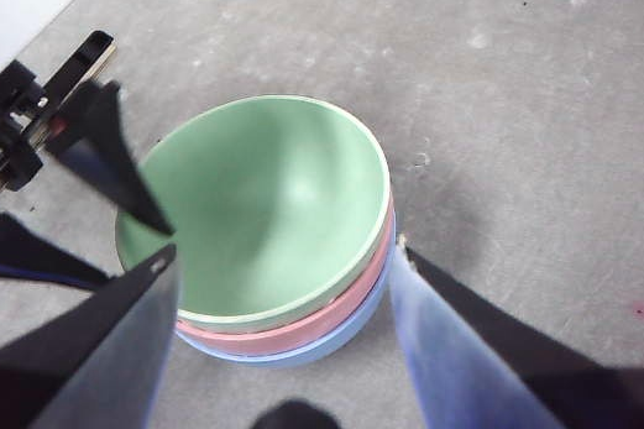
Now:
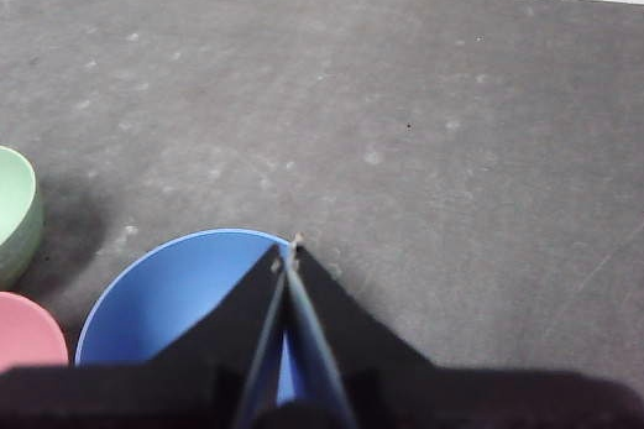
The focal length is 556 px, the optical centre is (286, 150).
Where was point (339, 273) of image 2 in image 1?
[427, 161]
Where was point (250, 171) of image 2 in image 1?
[345, 58]
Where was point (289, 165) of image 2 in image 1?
[386, 51]
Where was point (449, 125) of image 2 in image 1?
[573, 1]
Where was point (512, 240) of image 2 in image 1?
[628, 131]
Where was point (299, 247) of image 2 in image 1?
on the gripper
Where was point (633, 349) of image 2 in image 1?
out of view
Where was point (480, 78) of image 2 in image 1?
out of view
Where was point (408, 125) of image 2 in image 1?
[524, 3]
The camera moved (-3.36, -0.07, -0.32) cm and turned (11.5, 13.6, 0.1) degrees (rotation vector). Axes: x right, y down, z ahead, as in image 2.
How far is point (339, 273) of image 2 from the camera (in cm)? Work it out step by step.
Same point in image 1: (427, 161)
Lens distortion: small
Without the rotation = (427, 161) rotated by (-11.5, -13.6, -0.1) degrees = (294, 273)
Shift in x = 294 - 339 = -45 px
Pixels from centre = 294 - 286 = 8 px
Depth = (focal length * move right - pixels from centre * move ahead) / shift = (556 * (-3.36) - 8 * (-0.32)) / (-45) = (-1868.16 - (-2.56)) / (-45) = -1865.6 / (-45) = 41.5 cm
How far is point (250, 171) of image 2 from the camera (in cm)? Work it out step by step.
Same point in image 1: (345, 58)
Lens distortion: small
Without the rotation = (345, 58) rotated by (-11.5, -13.6, -0.1) degrees = (212, 171)
Shift in x = 212 - 250 = -38 px
Pixels from centre = 212 - 286 = -74 px
Depth = (focal length * move right - pixels from centre * move ahead) / shift = (556 * (-3.36) - (-74) * (-0.32)) / (-38) = (-1868.16 - 23.68) / (-38) = -1891.84 / (-38) = 49.8 cm
